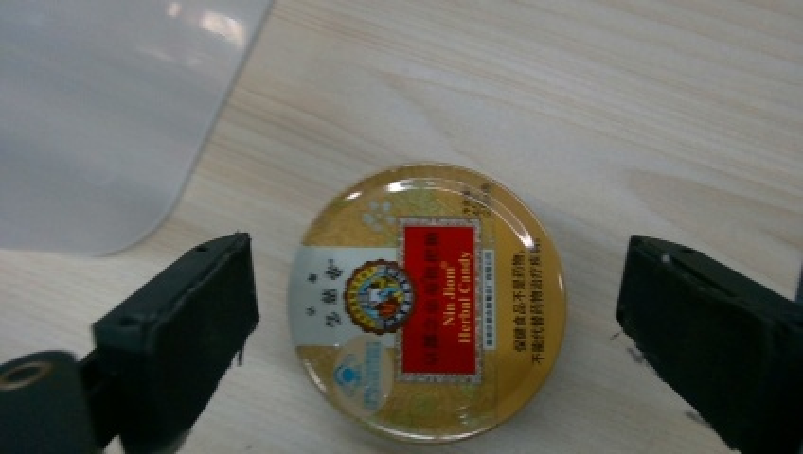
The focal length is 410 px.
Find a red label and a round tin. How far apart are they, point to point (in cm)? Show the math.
Red label: pixel (438, 345), depth ≈ 10.2 cm
Round tin: pixel (427, 296), depth ≈ 10.4 cm
Gap across the image ≈ 1.2 cm
Depth gap = 10.4 - 10.2 = 0.2 cm
Straight-line distance = sqrt(gap across the image^2 + depth gap^2) = sqrt(1.2^2 + 0.2^2) = 1.2 cm
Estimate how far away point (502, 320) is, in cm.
10.3
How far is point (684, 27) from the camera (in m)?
0.14
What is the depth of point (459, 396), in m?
0.10
